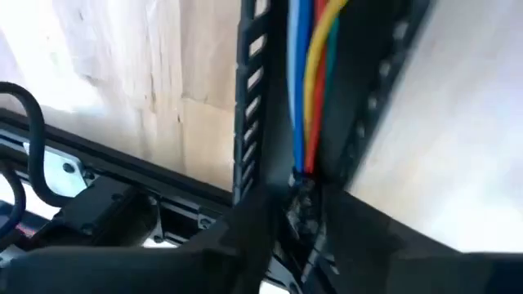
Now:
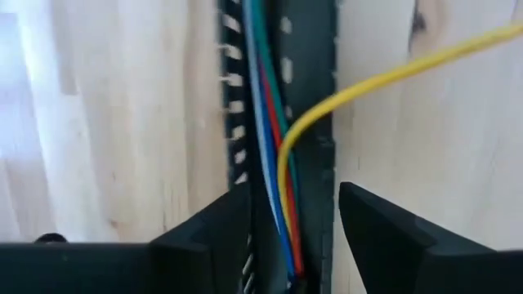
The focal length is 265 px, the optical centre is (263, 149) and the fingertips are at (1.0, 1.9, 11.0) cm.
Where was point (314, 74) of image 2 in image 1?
out of view
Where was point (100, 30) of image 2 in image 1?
out of view
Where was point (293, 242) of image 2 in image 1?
[309, 142]
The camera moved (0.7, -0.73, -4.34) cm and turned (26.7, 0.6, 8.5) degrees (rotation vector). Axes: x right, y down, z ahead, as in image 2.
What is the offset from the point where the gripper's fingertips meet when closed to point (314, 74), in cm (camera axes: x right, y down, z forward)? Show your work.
In image 1: out of view, so can't triangulate
Estimated depth: about 14.5 cm
Right of the camera = (x - centre x) * depth / focal length = (314 - 263) * 14.5 / 265 = 2.8 cm
Down from the camera = (y - centre y) * depth / focal length = (74 - 149) * 14.5 / 265 = -4.1 cm
Offset = (right, down, depth) - fingertips = (2.8, -4.1, 14.5) - (1.0, 1.9, 11.0) = (1.8, -6.0, 3.5) cm
Between the fingers? no
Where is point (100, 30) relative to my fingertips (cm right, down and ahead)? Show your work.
In image 1: out of view, so can't triangulate
Estimated depth: about 17.5 cm
Right of the camera: about -11.0 cm
Down from the camera: about -8.0 cm
Offset = (right, down, depth) - fingertips = (-11.0, -8.0, 17.5) - (1.0, 1.9, 11.0) = (-12.0, -9.9, 6.5) cm
Between the fingers? no
